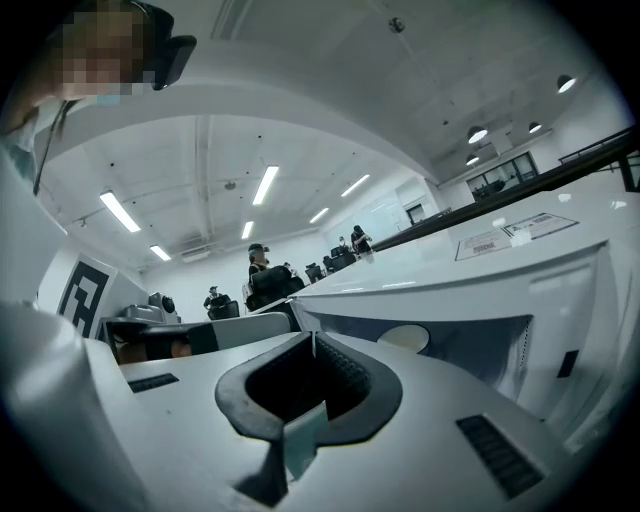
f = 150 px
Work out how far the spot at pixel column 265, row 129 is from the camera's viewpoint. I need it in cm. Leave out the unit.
210.8
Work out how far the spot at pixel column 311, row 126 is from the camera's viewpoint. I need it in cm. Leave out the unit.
107.7
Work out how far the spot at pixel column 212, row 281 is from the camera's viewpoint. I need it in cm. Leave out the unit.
421.1
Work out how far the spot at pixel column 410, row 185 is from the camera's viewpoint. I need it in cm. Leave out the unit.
409.3
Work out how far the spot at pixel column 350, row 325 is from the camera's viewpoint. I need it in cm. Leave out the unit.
33.6
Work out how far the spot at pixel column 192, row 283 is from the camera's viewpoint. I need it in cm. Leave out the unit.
389.7
